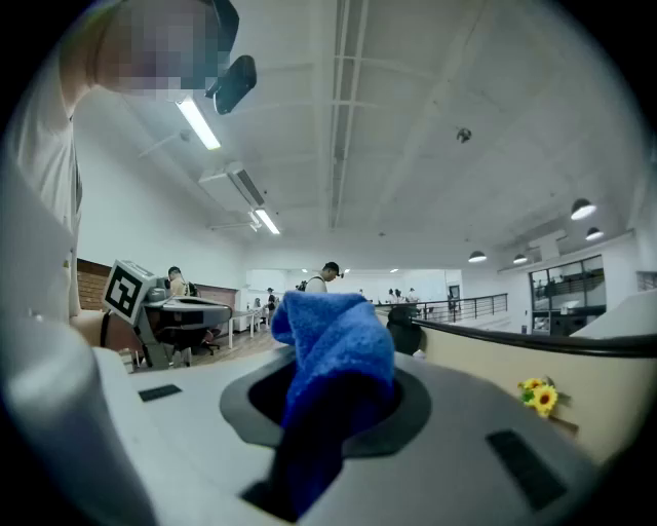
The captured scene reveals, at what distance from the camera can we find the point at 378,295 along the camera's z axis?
16.721 ft

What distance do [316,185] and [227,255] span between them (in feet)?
10.130

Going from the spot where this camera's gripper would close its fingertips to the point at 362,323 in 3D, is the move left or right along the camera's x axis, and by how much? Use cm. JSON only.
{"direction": "right", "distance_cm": 2.5}

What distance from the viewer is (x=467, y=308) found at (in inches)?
171.77

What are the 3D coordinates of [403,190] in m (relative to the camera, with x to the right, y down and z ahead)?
(1.589, -1.579, 2.958)

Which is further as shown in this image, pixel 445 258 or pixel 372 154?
pixel 445 258

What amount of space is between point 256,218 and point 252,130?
1.637 m

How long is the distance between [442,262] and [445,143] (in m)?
3.588

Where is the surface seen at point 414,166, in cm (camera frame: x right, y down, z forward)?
(154.1, -177.7, 235.4)

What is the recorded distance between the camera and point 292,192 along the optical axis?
3.097 m

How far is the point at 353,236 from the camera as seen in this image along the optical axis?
4579mm

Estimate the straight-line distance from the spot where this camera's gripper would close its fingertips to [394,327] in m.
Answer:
1.574

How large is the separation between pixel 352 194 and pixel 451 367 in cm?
341.9

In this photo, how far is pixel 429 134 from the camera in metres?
1.689

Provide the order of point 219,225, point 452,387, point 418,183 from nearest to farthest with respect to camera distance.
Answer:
point 452,387 < point 418,183 < point 219,225

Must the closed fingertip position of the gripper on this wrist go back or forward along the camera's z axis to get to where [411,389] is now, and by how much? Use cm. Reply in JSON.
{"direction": "back", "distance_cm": 5.4}

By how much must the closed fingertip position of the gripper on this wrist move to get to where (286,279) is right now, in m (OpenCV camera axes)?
(-1.416, 0.477, 4.879)

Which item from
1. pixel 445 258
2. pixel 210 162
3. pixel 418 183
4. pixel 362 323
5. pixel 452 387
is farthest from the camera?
pixel 445 258

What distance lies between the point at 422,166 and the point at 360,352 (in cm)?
335.6

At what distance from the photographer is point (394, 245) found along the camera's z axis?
4.424m

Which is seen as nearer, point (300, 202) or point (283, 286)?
point (300, 202)

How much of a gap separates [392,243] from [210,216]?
16.299ft

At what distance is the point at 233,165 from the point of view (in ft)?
5.802

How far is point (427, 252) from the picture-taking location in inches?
169.85

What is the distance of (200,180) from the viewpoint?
5.748 ft

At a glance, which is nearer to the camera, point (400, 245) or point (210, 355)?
point (210, 355)

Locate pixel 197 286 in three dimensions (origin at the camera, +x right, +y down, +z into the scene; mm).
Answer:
(-2954, 495, 2816)
